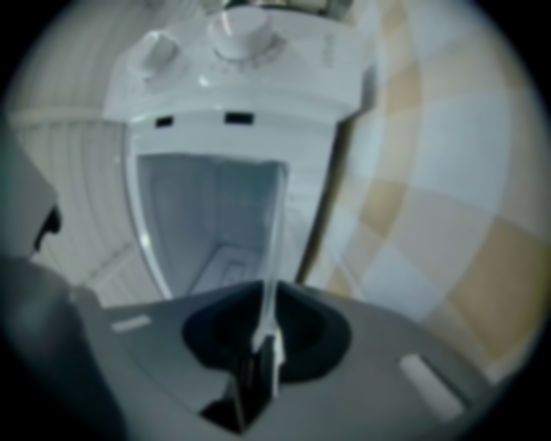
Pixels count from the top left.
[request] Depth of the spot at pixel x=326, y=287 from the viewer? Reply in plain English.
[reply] Along the camera's viewing axis, the spot at pixel x=326, y=287 is 11.5 cm out.
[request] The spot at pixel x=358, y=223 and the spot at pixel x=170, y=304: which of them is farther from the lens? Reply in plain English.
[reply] Comparing the spot at pixel x=358, y=223 with the spot at pixel x=170, y=304, the object at greater depth is the spot at pixel x=358, y=223.
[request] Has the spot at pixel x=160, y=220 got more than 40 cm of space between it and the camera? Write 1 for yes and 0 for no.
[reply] 0
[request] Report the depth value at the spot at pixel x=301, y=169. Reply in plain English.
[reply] The z-distance from the camera to the spot at pixel x=301, y=169 is 10.8 cm.
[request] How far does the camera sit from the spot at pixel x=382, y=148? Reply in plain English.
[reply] The spot at pixel x=382, y=148 is at a depth of 6.3 cm.
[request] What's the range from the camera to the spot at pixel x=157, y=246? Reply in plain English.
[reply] The spot at pixel x=157, y=246 appears at a camera distance of 16.1 cm.
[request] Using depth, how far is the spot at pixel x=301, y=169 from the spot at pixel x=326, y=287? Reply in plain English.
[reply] Going straight from the spot at pixel x=301, y=169 to the spot at pixel x=326, y=287 covers 11.5 cm.
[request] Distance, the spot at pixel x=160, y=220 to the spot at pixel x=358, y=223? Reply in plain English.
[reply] The segment joining the spot at pixel x=160, y=220 and the spot at pixel x=358, y=223 has a length of 25.3 cm.
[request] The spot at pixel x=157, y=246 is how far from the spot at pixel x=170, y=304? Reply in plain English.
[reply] Going straight from the spot at pixel x=170, y=304 to the spot at pixel x=157, y=246 covers 15.7 cm.
